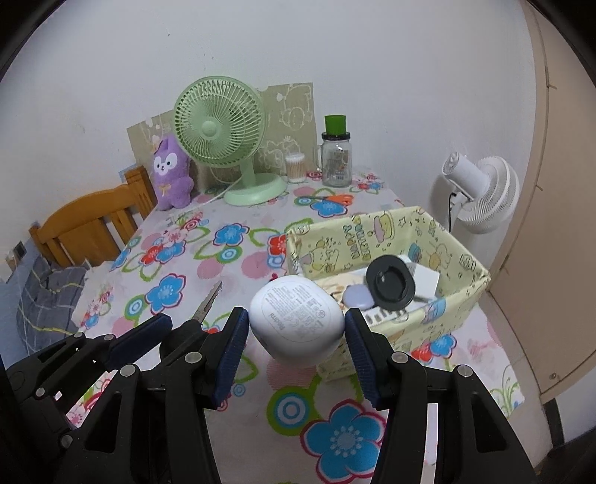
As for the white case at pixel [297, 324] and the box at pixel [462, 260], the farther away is the box.
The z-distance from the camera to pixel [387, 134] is 611 mm.
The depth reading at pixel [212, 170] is 646 mm.
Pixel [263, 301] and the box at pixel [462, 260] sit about 231 mm from each other.
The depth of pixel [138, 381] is 58 mm.
